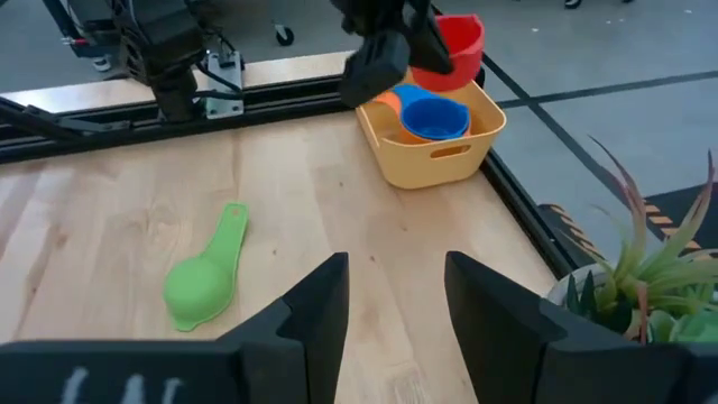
### Determine if the end effector, advanced 6 inches along its pointing direction, would still be short of the basket at (432,152). Reply YES or NO.
YES

### Are the gripper and the basket at (432,152) aligned to within 2 inches? Reply YES or NO.
NO

